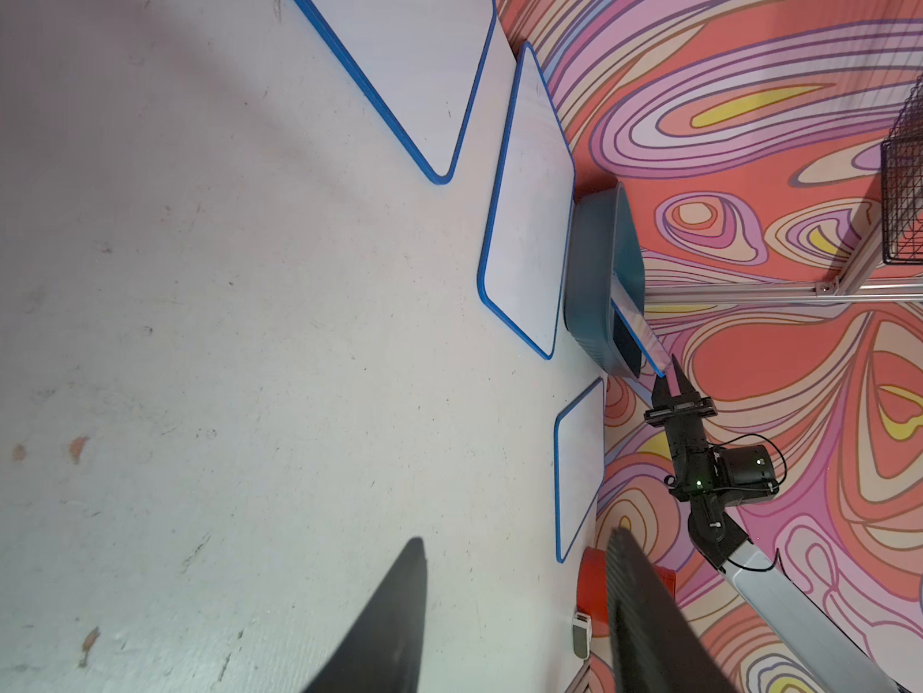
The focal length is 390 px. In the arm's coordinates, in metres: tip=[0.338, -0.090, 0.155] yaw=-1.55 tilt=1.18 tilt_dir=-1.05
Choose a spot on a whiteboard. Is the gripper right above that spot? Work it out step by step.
Whiteboard: at (534, 181)
Spot straight below the gripper: (190, 473)
Gap right in the picture ≈ 0.352 m
Gap up in the picture ≈ 0.225 m
Picture right, in the arm's axes = (cos(yaw), sin(yaw)) = (cos(-1.55), sin(-1.55)) = (0.021, -1.000)
Picture up, in the arm's axes = (-sin(yaw), cos(yaw)) = (1.000, 0.021)
Move = gap right × picture right + gap up × picture up = 0.352 × (0.021, -1.000) + 0.225 × (1.000, 0.021) = (0.232, -0.347) m
New position = tip + move = (0.338, -0.090) + (0.232, -0.347) = (0.570, -0.437) m
Distance to move = √(0.232² + (-0.347)²) = 0.417 m
Lined up (within 0.02 m)? 0.417 ≥ 0.02, so no
